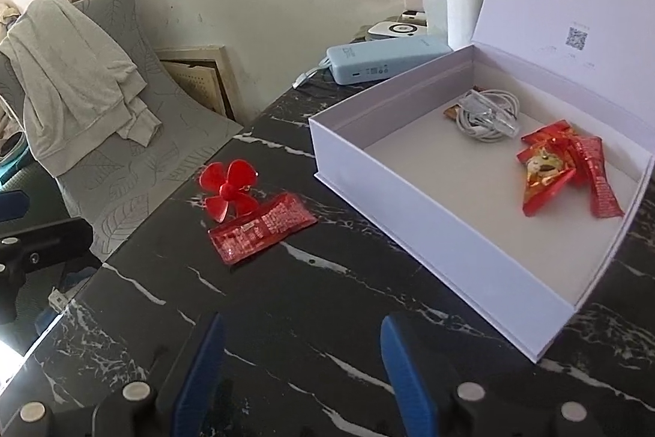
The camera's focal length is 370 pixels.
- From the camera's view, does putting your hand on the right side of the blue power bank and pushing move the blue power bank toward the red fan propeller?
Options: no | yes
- yes
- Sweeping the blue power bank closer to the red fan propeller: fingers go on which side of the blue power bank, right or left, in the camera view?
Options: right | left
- right
